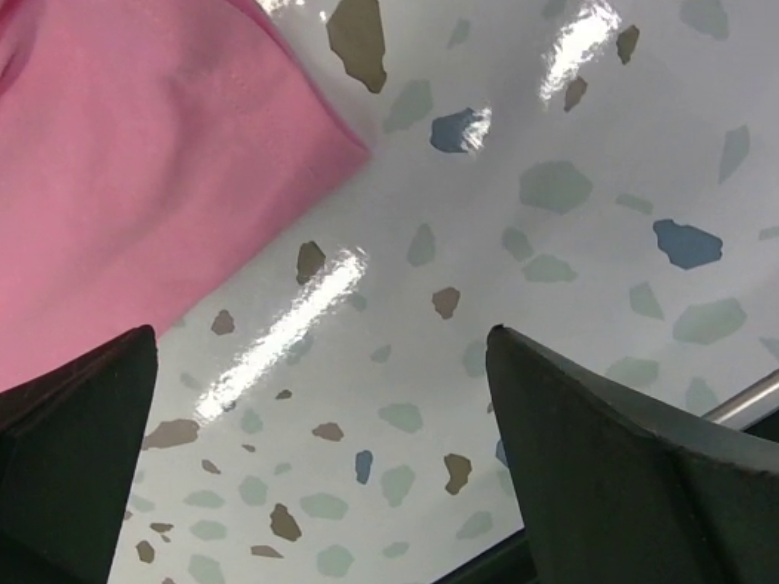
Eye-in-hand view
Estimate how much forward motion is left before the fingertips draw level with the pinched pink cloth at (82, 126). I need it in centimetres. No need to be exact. 6
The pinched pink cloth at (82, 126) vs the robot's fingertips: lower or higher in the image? Higher
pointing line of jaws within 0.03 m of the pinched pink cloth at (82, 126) Nope
